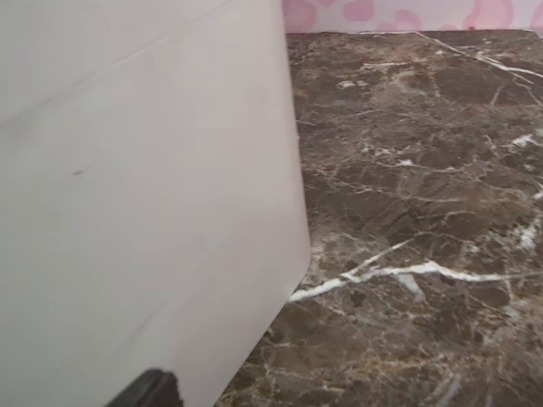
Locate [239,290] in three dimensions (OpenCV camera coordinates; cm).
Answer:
(-1.1, 3.4, 20.4)

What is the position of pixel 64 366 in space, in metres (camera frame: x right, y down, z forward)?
(-0.053, 0.040, 0.142)

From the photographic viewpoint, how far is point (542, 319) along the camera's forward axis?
0.210m

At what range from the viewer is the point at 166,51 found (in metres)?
0.128

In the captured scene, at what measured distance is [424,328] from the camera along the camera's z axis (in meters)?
0.221

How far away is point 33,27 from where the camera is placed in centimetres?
10.1

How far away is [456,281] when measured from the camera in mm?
234

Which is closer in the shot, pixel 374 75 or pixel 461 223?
pixel 461 223

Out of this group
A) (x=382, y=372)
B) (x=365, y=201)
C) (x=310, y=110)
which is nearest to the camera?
(x=382, y=372)

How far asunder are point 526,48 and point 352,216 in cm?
27.9

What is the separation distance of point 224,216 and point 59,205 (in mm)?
64

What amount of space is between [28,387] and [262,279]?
3.93 inches

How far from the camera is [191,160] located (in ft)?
0.499

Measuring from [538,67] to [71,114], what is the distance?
39.9 cm

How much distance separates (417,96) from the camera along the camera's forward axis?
0.355m

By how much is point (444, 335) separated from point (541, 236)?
0.300 feet

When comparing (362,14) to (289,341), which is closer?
(289,341)

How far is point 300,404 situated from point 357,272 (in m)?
0.071

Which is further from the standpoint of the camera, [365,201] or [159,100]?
[365,201]

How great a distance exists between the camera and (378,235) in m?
0.265

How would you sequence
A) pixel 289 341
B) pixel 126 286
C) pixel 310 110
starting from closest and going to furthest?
pixel 126 286
pixel 289 341
pixel 310 110

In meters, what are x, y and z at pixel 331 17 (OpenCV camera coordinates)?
(0.068, -0.198, 0.480)

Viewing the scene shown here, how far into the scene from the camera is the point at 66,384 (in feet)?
0.476
